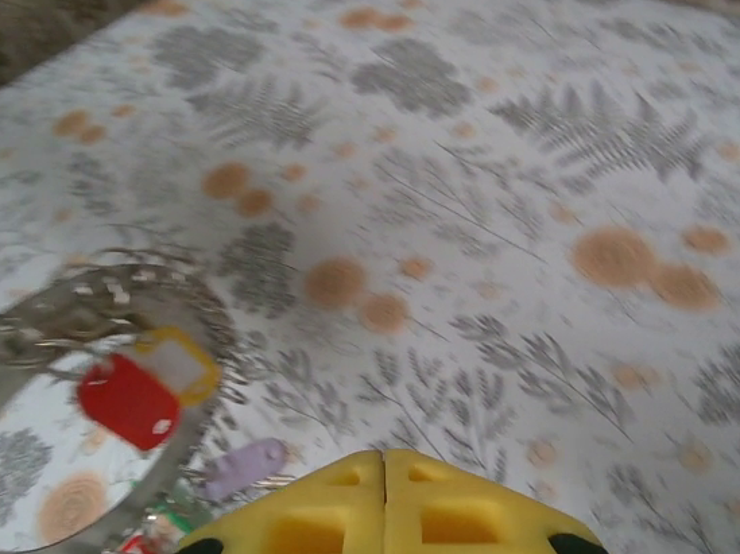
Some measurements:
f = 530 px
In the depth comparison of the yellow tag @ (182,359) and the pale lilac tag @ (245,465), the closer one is the yellow tag.
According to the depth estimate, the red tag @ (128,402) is 18.3 centimeters from the camera.
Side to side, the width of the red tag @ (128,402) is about 2.3 centimeters.
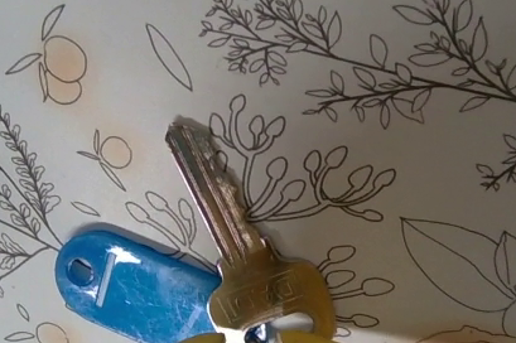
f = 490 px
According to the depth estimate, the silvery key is 9.8 centimeters from the camera.
